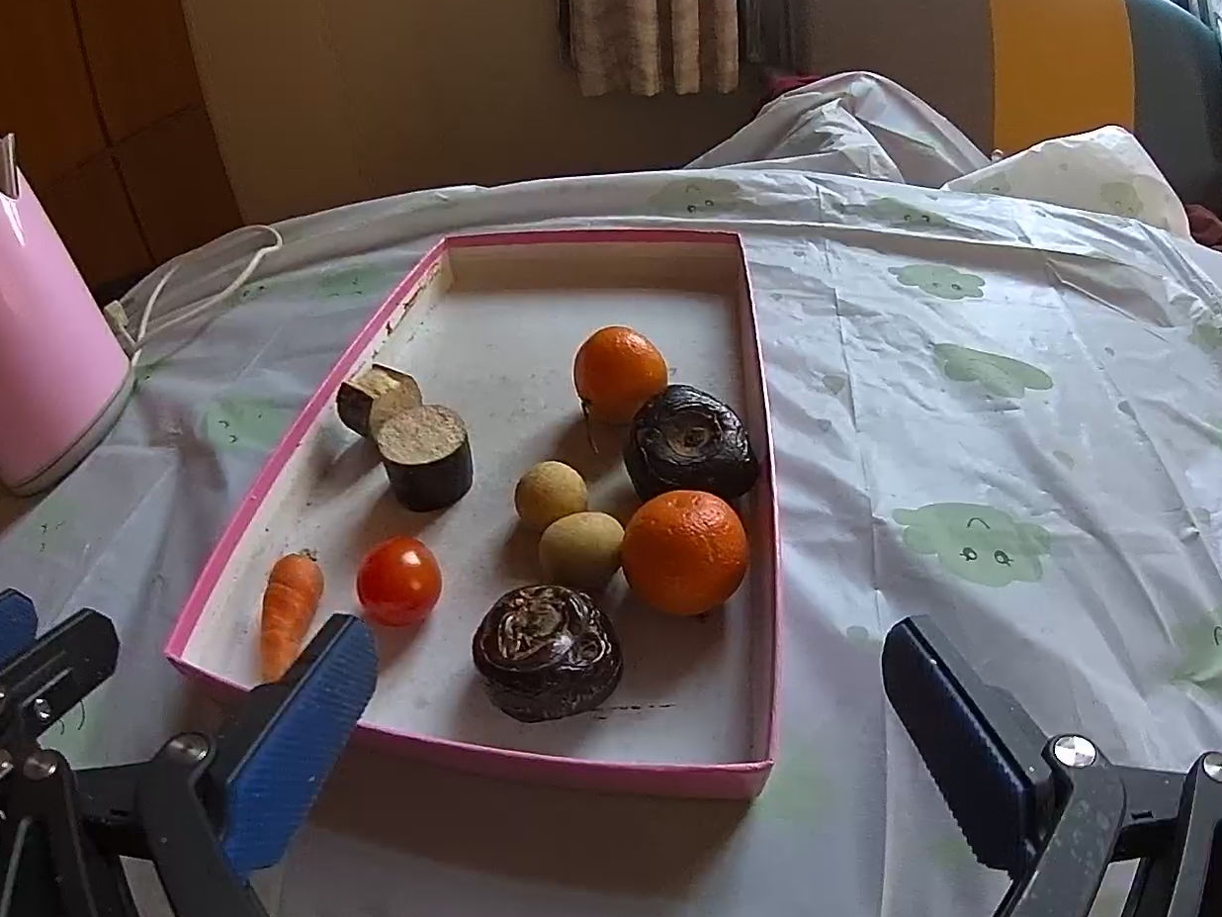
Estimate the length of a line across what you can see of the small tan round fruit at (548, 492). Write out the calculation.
Physical size ≈ 2.6 cm
Edge pixels: (516, 508), (581, 477)
Size in the image = √((581 − 516)² + (508 − 477)²) = 72 px
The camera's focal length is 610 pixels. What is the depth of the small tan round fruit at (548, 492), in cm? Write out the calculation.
Depth = focal length × physical size / size in the image = 610 × 2.6 / 72 = 22.0 cm
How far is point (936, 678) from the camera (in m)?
0.08
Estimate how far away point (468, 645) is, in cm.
18.5
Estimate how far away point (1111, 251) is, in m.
0.37
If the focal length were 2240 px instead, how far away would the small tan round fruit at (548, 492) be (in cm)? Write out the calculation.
Depth = focal length × physical size / size in the image = 2240 × 2.6 / 72 = 80.9 cm
